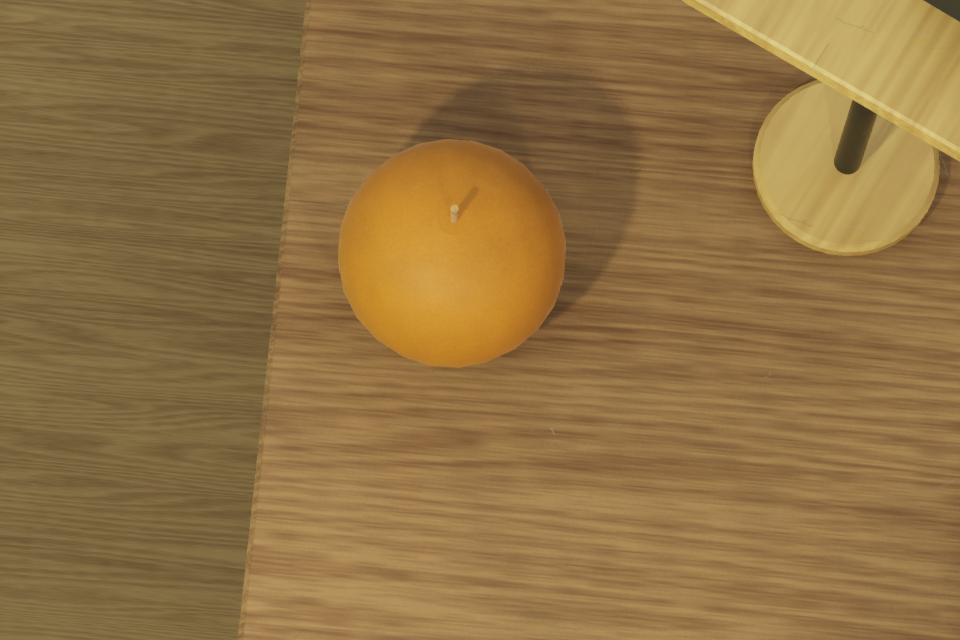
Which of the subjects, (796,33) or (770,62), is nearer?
(796,33)

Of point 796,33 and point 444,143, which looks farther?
point 444,143

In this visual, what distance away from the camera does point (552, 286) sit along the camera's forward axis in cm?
133.1

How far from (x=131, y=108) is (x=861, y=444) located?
796 mm

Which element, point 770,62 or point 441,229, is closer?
point 441,229

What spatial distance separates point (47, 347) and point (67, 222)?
2.58 inches

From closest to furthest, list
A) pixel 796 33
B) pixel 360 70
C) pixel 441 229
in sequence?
pixel 796 33
pixel 441 229
pixel 360 70

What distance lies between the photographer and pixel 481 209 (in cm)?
131.4

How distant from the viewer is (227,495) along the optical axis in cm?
202.8

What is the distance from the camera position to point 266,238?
2068 mm

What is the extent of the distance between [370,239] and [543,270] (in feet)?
0.183

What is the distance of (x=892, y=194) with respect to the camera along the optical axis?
1.382 m

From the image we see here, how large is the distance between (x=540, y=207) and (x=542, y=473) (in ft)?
0.300

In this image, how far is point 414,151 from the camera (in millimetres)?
1332

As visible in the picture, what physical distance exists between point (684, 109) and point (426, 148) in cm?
10.9

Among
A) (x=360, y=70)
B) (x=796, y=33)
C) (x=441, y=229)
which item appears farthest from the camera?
(x=360, y=70)

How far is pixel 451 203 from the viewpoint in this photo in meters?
1.314

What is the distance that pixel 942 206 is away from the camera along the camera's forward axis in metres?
1.390

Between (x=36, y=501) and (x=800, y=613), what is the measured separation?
74.9cm

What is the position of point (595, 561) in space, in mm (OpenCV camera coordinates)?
(37, 78, 1350)

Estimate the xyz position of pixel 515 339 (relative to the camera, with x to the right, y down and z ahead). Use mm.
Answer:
(11, 6, 1331)

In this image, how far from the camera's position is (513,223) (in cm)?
131.6

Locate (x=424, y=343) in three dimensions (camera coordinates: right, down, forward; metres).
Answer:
(-0.018, 0.007, 1.324)
